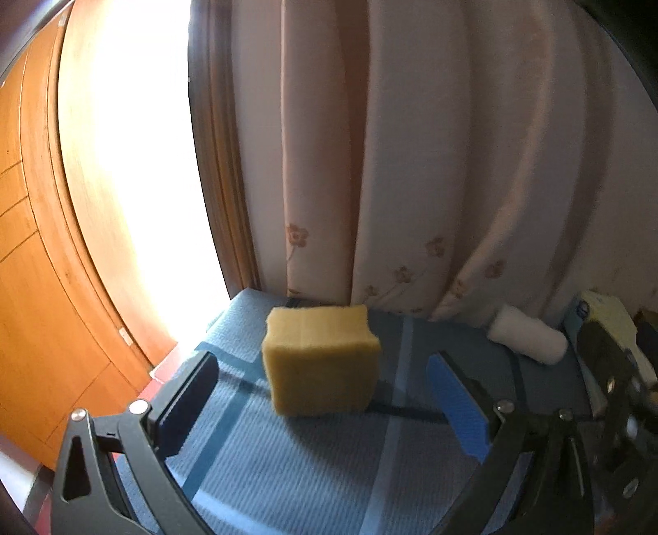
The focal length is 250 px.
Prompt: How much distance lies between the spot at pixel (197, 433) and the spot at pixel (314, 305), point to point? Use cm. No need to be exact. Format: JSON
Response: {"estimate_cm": 15}

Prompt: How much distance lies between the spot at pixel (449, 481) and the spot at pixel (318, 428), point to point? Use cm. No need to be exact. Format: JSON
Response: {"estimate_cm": 9}

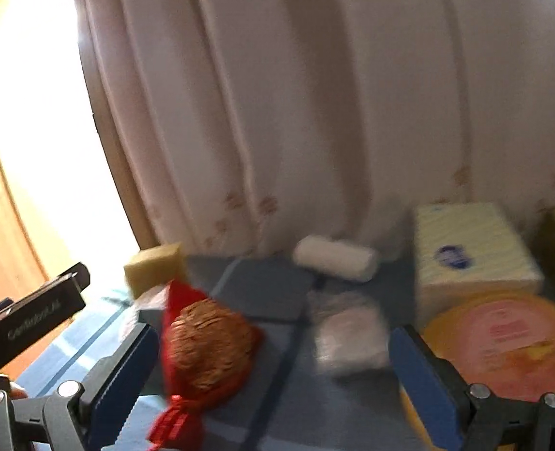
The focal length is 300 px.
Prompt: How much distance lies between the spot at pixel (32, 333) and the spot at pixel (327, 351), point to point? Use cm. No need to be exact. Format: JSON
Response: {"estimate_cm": 18}

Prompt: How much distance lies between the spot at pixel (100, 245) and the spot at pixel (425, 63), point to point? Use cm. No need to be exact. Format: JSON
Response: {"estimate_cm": 108}

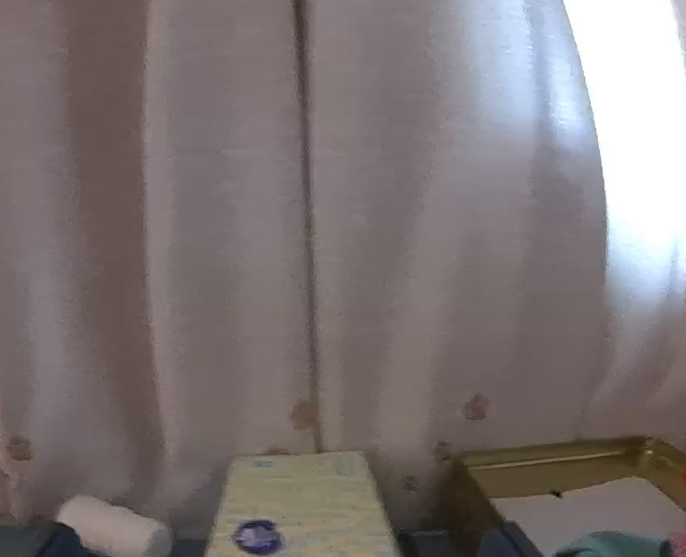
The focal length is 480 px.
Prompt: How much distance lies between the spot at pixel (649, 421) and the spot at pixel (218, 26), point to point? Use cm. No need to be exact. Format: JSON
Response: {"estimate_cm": 42}

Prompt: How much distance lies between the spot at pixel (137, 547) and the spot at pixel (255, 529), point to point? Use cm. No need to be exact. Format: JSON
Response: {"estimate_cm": 9}

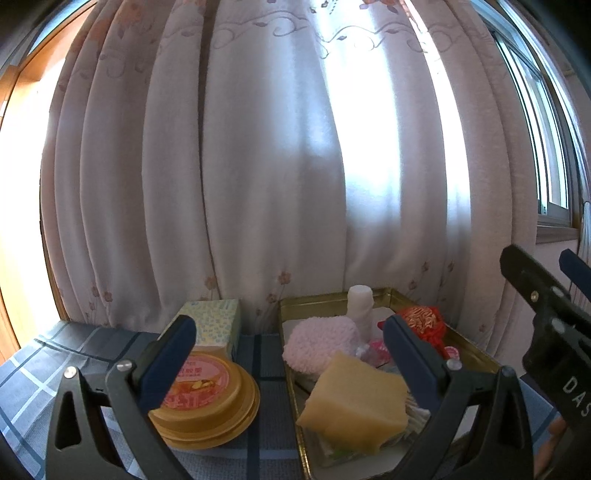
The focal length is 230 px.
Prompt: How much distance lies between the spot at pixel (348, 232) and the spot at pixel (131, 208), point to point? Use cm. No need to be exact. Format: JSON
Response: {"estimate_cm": 33}

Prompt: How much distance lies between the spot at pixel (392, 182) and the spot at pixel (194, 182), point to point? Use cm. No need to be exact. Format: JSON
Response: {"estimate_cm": 29}

